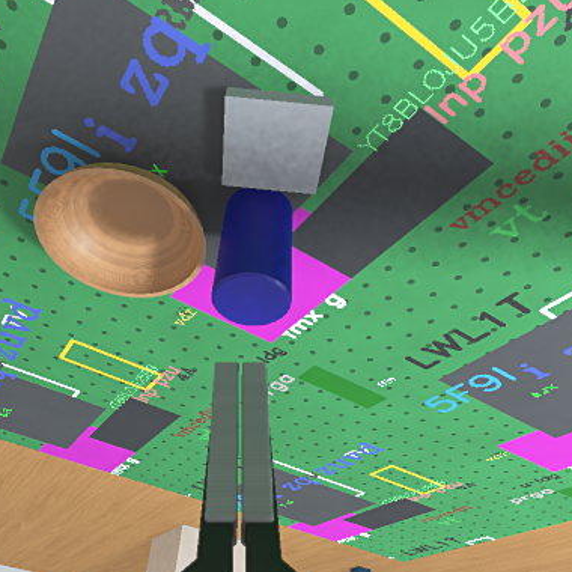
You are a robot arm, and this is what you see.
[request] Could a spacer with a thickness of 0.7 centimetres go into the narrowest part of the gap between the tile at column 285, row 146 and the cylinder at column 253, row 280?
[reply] no
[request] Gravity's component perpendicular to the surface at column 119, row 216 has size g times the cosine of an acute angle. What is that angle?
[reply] 0°
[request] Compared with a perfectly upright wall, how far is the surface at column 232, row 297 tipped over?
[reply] 90°
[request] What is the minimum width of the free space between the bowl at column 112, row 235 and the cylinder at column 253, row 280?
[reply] 0.8 centimetres
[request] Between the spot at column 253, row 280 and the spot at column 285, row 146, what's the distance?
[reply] 6.7 centimetres
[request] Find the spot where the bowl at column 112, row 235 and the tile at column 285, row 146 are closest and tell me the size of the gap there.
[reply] 1.9 centimetres
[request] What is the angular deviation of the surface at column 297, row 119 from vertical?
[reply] 90°
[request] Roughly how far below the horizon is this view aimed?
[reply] 43°
